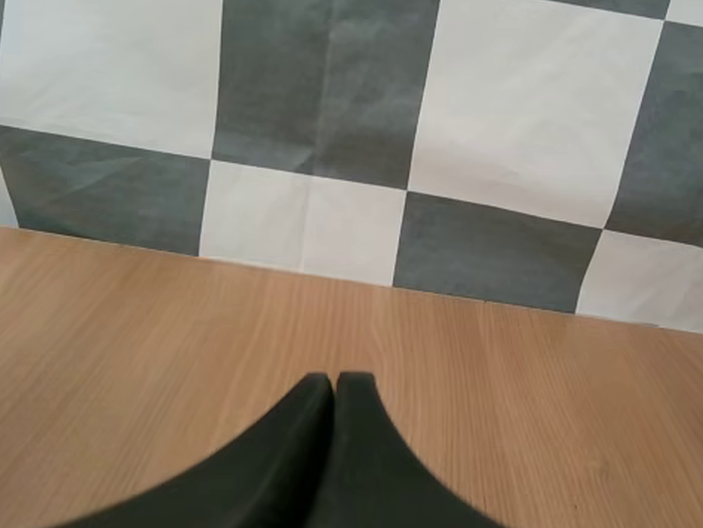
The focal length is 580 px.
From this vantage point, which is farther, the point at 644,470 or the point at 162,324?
the point at 162,324

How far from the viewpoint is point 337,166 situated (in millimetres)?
454

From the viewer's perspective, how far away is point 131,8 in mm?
426

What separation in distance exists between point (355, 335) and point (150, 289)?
0.15 m

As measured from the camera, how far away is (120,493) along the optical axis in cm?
27.6

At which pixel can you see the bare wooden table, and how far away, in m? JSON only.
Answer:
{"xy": [592, 396], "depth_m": 0.380}

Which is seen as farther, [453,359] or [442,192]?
[442,192]

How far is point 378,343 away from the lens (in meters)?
0.40

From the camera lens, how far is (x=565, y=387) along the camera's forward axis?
38.6 cm

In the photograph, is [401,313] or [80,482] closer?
[80,482]

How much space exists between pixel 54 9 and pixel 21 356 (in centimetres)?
25.5

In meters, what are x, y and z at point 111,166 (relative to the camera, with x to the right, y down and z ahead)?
(-0.186, -0.076, 0.461)

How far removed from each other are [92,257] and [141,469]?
0.21 metres

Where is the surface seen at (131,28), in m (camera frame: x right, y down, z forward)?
(-0.162, -0.174, 0.431)

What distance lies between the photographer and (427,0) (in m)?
0.40

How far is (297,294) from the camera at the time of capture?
1.455 ft

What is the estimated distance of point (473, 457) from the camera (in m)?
0.32

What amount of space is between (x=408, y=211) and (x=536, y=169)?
0.10 metres
